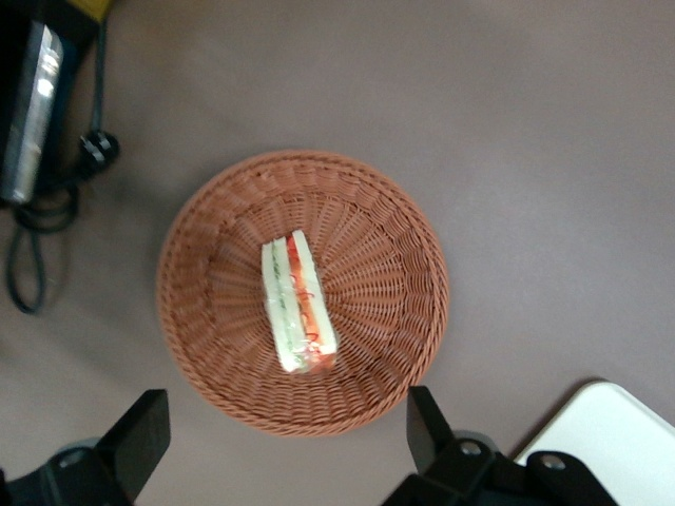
Is the basket more than 0.1 m in width?
[1] Yes
[2] No
1
